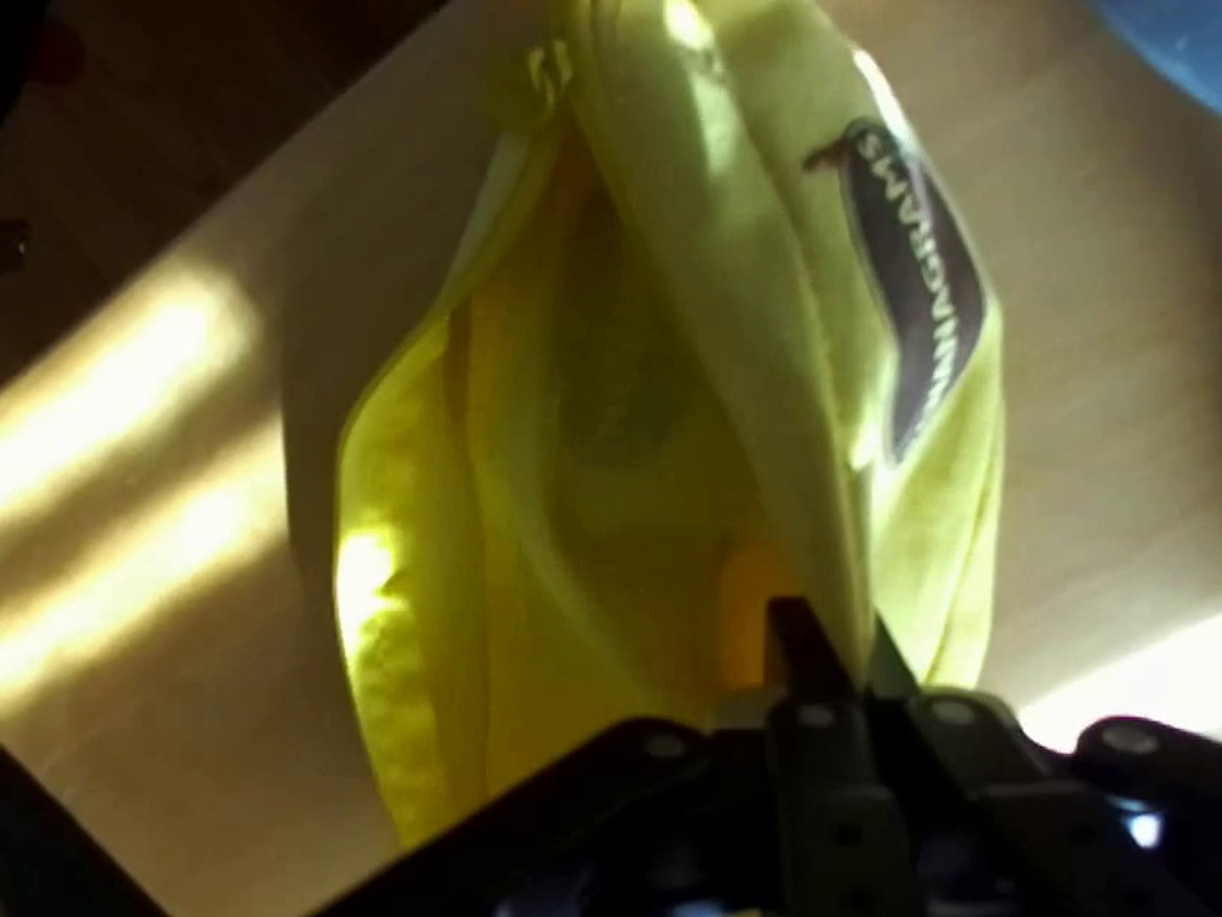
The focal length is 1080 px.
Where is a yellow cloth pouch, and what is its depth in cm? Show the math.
Pixel: (676, 431)
Endpoints: (340, 463), (983, 278)
Size in pixels = √((983 − 340)² + (463 − 278)²) = 669 px
Actual size ≈ 10.9 cm
Distance = focal length × actual size / size in pixels = 1080 × 10.9 / 669 = 17.6 cm
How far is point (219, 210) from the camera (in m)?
0.19
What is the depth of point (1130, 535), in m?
0.20
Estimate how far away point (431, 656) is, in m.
0.20
